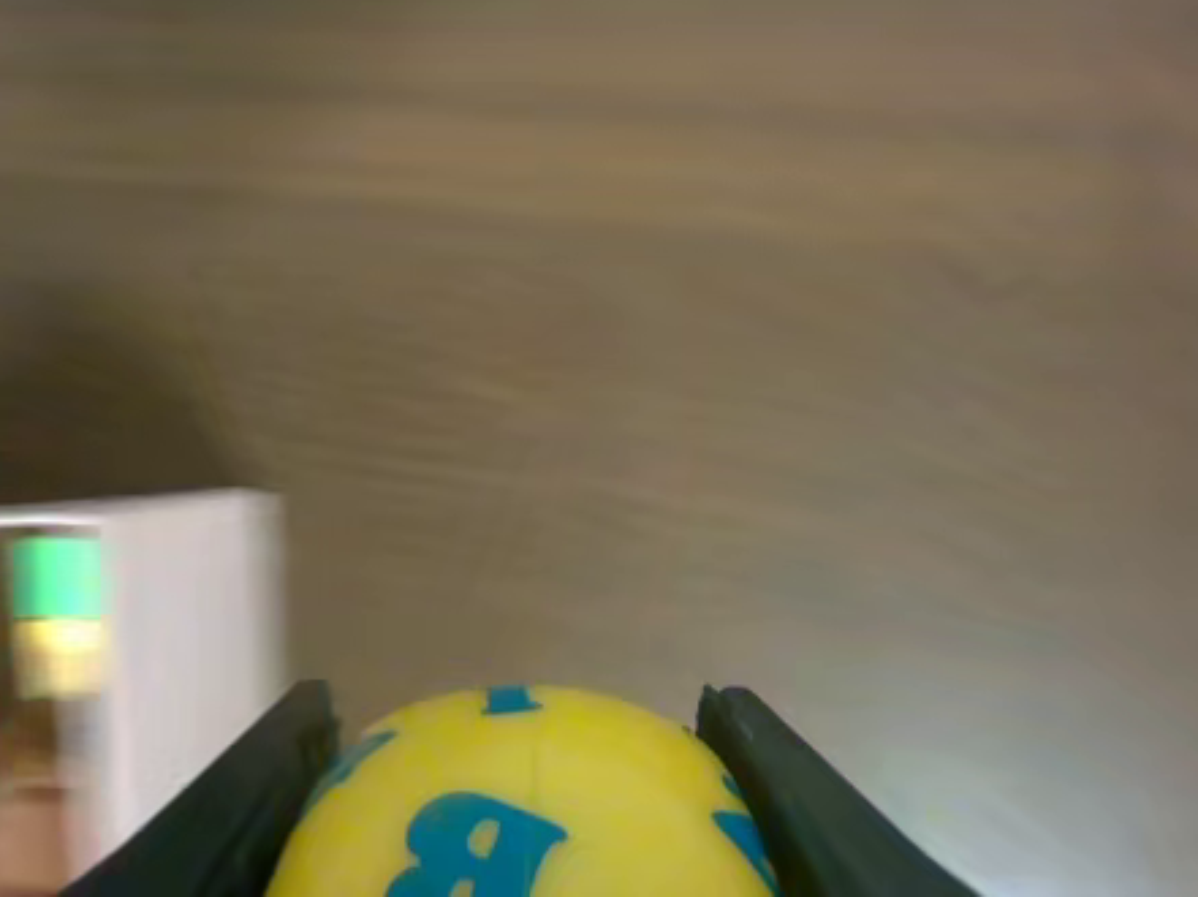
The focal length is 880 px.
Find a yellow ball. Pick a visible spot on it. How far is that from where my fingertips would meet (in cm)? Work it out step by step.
Where the fingertips would meet: pixel (525, 728), depth ~ 9.5 cm
Yellow ball: pixel (514, 789), depth ~ 6.3 cm
Ahead = object depth - fingertip depth = 6.3 - 9.5 = -3.2 cm
Right of the fingertips ~ -0.1 cm
Down from the fingertips ~ -0.7 cm
Distance = sqrt(ahead**2 + right**2 + down**2) = sqrt((-3.2)**2 + (-0.1)**2 + (-0.7)**2) = 3.3 cm
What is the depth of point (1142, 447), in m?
0.280
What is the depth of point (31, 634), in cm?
31.9
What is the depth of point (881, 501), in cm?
28.8
